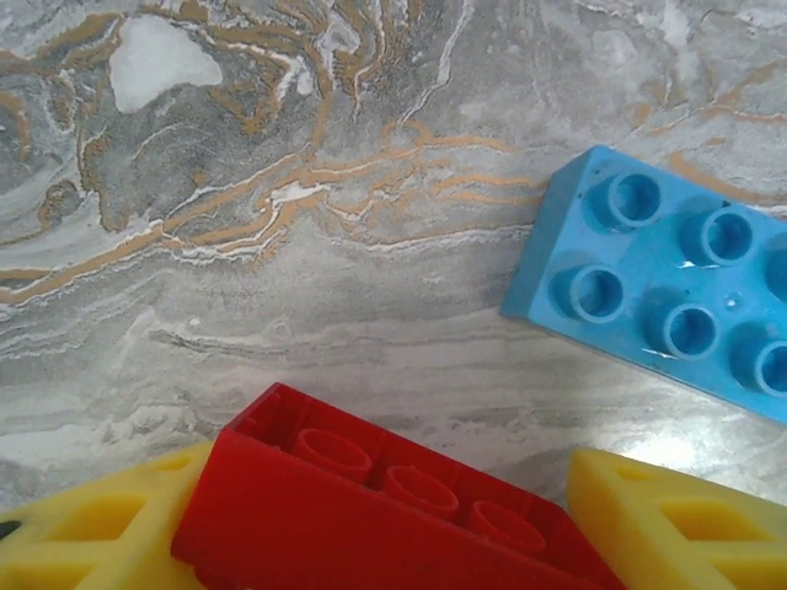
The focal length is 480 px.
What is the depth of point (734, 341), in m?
0.08
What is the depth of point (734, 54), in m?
0.10
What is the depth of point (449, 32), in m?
0.10
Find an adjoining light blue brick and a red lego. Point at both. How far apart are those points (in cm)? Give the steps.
Adjoining light blue brick: at (646, 267), depth: about 7.9 cm
Red lego: at (312, 497), depth: about 6.2 cm
Offset in the image plane: about 6.0 cm
Depth offset = 7.9 - 6.2 = 1.7 cm
Total distance = sqrt(offset in the image plane^2 + depth offset^2) = sqrt(6.0^2 + 1.7^2) = 6.2 cm
